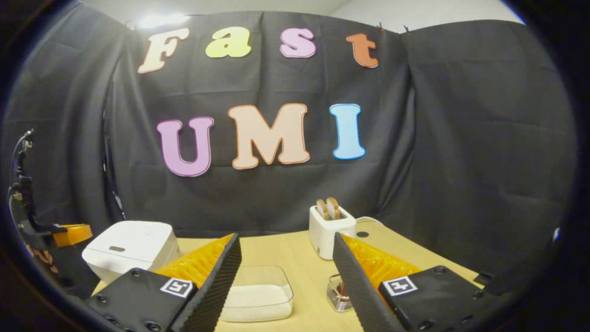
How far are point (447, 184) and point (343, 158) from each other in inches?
24.46

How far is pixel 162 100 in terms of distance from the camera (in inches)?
27.37

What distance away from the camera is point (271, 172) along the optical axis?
853 mm

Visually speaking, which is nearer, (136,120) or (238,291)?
(238,291)

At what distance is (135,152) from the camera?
672 mm

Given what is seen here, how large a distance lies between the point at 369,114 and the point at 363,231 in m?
0.661

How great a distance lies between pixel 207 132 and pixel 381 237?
0.915m

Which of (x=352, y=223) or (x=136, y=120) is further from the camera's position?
(x=136, y=120)

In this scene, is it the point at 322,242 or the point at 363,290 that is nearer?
the point at 363,290

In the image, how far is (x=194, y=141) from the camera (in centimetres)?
76.6

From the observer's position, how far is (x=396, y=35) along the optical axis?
930 millimetres

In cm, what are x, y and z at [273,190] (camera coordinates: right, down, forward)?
(-10.0, 12.5, 86.4)

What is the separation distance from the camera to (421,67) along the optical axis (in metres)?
0.861

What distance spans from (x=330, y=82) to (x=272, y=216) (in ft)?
2.616

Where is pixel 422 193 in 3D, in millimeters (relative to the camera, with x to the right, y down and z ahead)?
(746, 190, 931)

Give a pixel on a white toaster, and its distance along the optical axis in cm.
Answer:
(329, 229), 56.7 cm

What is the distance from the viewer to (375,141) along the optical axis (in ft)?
3.037

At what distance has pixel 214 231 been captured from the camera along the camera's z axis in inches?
32.55
